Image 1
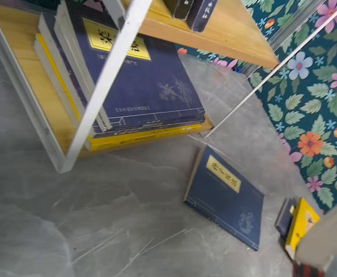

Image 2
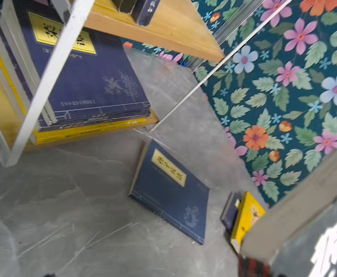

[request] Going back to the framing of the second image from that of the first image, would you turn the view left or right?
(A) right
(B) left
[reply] A
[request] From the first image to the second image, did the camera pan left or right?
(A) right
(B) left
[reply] A
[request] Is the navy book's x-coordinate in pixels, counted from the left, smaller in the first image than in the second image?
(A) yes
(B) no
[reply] B
